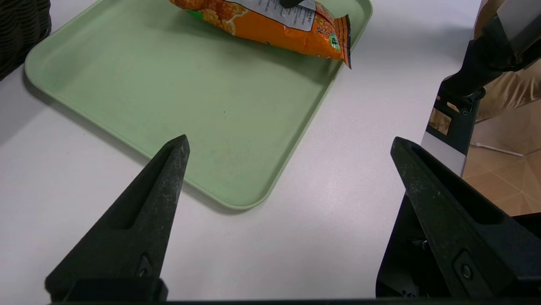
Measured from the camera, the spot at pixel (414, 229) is 38.2 cm away.
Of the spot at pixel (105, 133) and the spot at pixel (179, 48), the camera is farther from the spot at pixel (179, 48).
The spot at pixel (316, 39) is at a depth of 30.4 cm.
